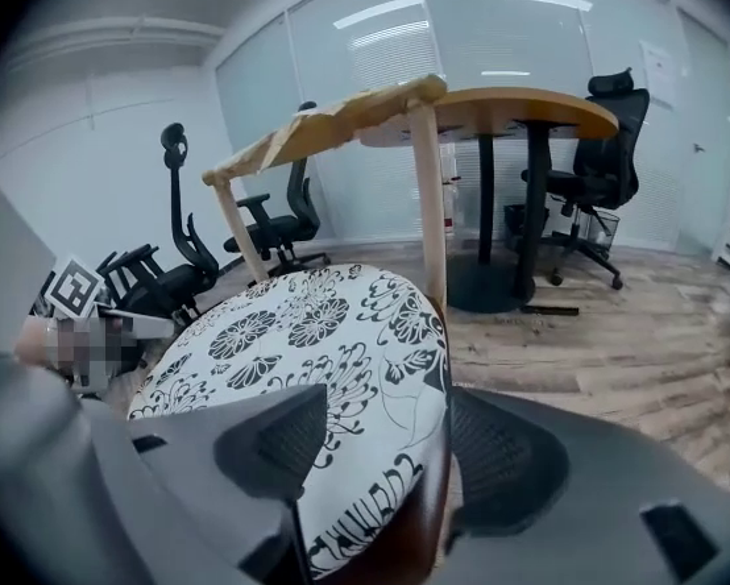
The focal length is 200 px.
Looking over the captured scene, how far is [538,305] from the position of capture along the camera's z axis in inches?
26.46

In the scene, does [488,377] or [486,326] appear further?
[486,326]

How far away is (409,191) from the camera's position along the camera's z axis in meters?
1.401

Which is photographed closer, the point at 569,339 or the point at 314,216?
the point at 569,339

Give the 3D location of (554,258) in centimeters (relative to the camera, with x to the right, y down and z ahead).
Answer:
(113.4, -20.7, 88.3)

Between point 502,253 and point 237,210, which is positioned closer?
point 237,210

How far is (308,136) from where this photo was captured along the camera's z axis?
0.223 m

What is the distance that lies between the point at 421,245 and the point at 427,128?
4.641ft

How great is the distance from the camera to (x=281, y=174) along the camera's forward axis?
5.683 ft

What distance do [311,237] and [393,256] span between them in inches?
23.12

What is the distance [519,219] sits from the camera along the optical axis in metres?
0.965

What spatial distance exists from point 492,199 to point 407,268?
634 mm

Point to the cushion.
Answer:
(308, 330)

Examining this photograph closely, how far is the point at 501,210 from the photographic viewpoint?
1.161 m

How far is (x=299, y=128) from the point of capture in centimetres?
21.0

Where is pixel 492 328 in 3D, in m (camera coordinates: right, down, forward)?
(0.486, 0.141, 0.664)

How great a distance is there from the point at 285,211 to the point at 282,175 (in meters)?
0.366

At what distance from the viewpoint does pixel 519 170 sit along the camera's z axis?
959mm
